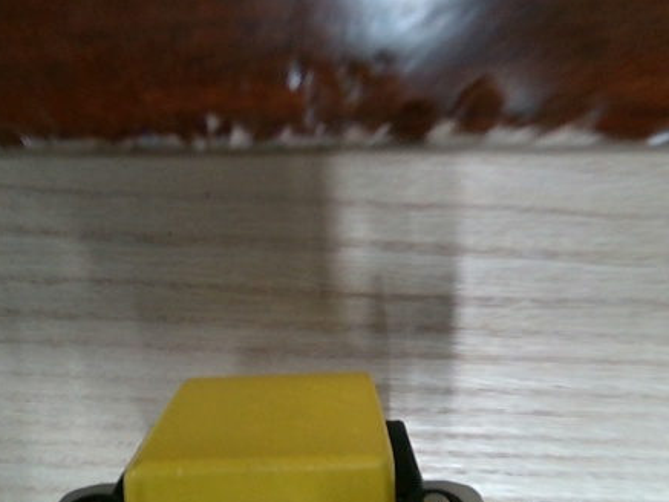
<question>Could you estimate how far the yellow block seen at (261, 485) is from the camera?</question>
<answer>10.8 centimeters, roughly.</answer>
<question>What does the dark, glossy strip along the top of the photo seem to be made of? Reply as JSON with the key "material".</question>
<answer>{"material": "wood"}</answer>
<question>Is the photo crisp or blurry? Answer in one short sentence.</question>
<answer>The photo is somewhat blurry, with soft detail throughout.</answer>
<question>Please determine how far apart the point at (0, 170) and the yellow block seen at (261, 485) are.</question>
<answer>10.9 centimeters</answer>
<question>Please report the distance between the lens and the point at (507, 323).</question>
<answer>16.5 centimeters from the camera.</answer>
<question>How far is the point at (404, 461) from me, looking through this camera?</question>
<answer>It's roughly 13.6 centimeters from the lens.</answer>
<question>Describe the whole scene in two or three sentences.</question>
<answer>A yellow block-shaped object sits at the bottom edge, with dark parts on either side of it. Behind it is a pale surface with horizontal wood grain and soft shadows. Across the top runs a glossy reddish-brown strip with a rough, chipped lower edge.</answer>
